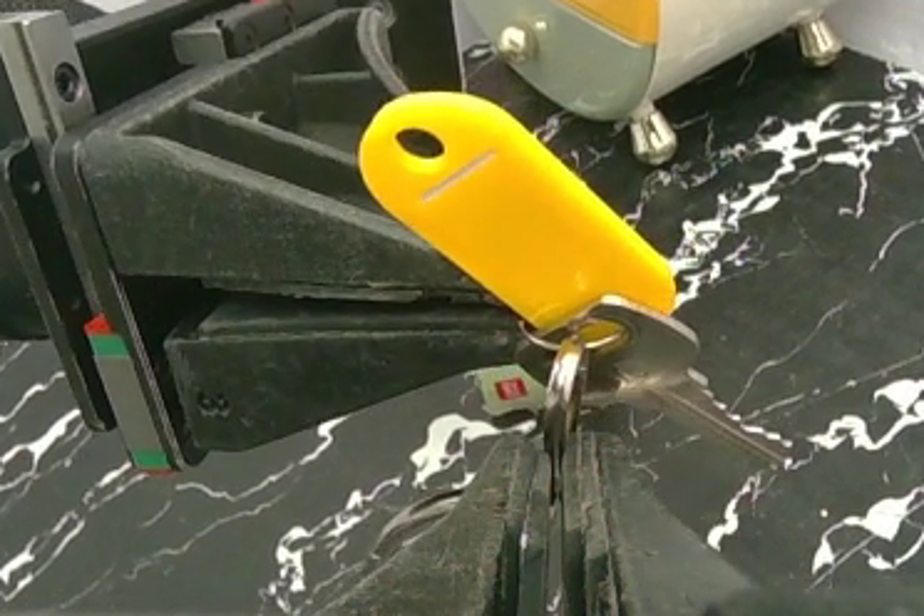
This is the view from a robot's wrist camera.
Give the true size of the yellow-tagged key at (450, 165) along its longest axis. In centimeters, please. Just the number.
4.0
